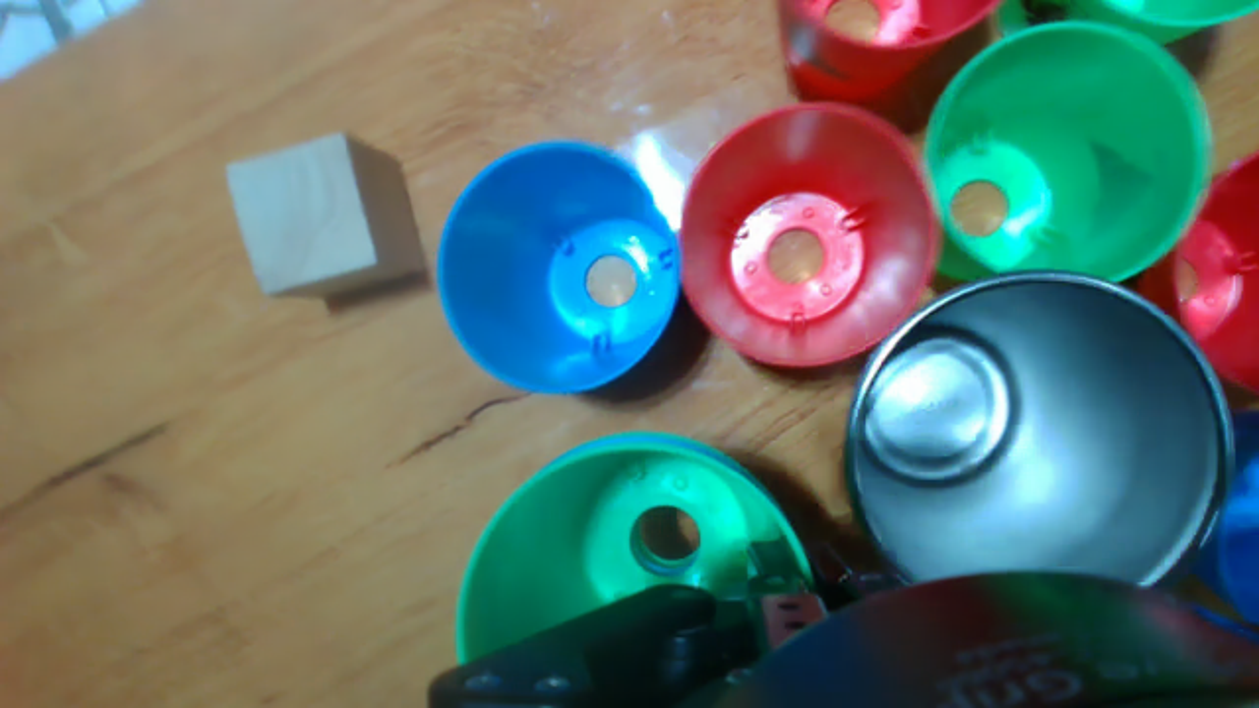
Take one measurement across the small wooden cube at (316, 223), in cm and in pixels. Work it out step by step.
Real size: about 6.5 cm
Endpoints: (245, 244), (407, 197)
Size in pixels = sqrt((407 - 245)^2 + (244 - 197)^2) = 169 px
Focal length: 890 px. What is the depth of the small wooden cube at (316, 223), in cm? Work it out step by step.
Distance = focal length * real size / size in pixels = 890 * 6.5 / 169 = 34.2 cm
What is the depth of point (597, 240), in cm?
36.2
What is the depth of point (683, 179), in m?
0.36
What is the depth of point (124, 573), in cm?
39.8
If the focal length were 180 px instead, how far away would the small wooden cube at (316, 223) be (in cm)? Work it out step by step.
Distance = focal length * real size / size in pixels = 180 * 6.5 / 169 = 6.9 cm
